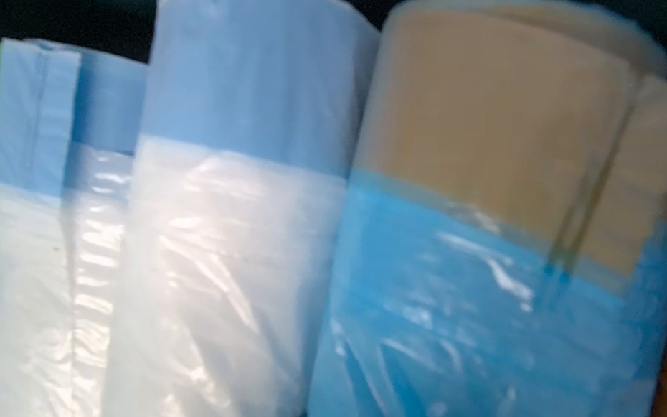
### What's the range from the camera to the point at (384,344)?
7 cm

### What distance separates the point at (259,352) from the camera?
8 cm

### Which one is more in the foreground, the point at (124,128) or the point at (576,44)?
the point at (576,44)

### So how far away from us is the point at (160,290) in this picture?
9 cm

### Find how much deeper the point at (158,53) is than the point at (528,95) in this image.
3 cm

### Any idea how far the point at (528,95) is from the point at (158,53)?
7 cm

